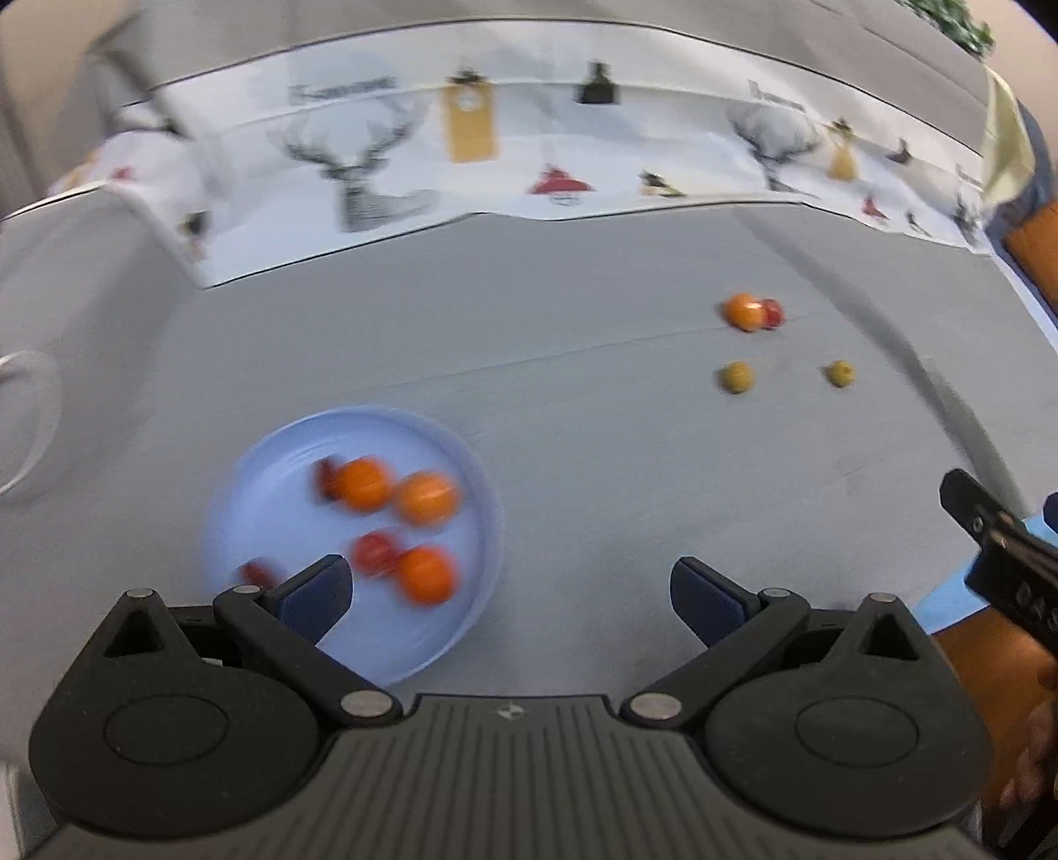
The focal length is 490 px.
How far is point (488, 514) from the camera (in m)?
0.303
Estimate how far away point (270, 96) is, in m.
0.422
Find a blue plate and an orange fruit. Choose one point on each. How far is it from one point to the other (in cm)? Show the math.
Blue plate: at (270, 515), depth ≈ 30.4 cm
Orange fruit: at (428, 577), depth ≈ 27.3 cm
Gap across the image ≈ 12.0 cm
Depth gap = 30.4 − 27.3 = 3.1 cm
Distance = √(gap across the image² + depth gap²) = √(12.0² + 3.1²) = 12.4 cm
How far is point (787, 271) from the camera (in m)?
0.494
